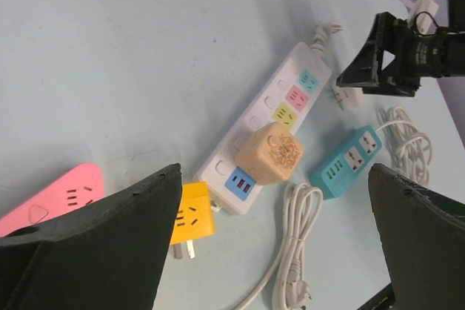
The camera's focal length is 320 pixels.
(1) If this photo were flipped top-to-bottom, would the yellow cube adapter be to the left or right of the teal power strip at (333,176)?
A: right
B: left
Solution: B
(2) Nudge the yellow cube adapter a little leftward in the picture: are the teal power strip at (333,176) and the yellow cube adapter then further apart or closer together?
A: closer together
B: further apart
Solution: B
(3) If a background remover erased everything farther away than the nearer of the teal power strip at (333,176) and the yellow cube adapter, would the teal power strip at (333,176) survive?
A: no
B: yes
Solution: A
